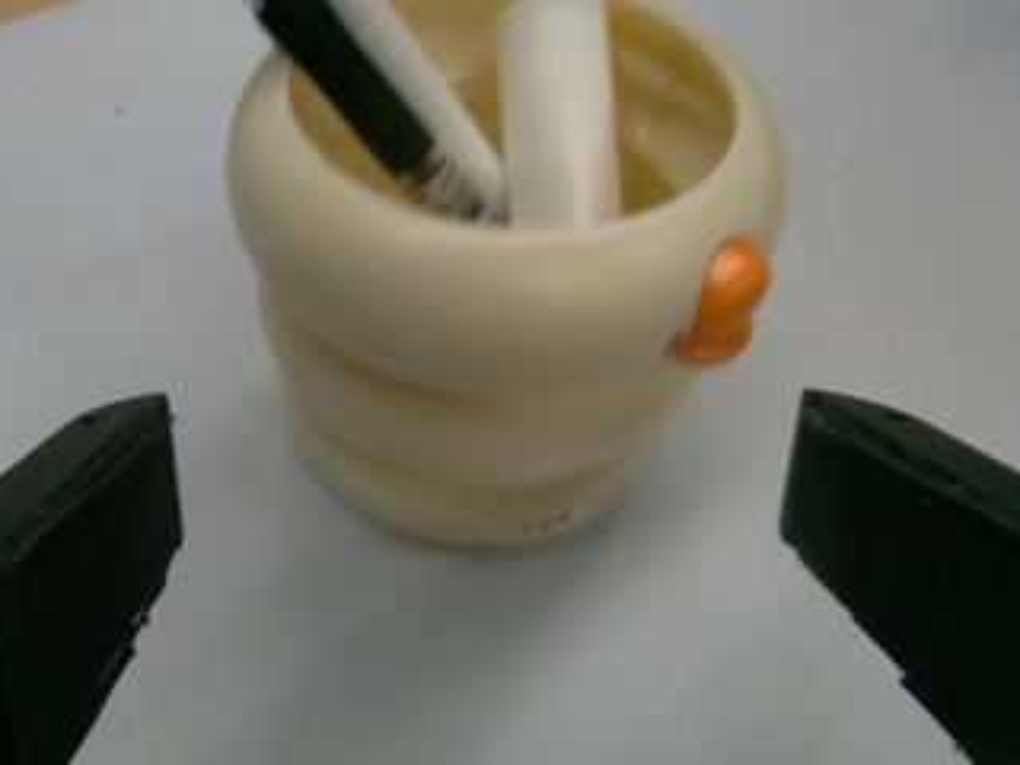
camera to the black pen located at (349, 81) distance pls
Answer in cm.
Estimated at 12.3 cm.
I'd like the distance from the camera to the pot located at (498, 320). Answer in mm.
About 103 mm.
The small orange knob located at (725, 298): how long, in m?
My estimate is 0.020 m.
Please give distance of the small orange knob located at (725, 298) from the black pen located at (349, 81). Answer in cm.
Straight line: 7.4 cm.
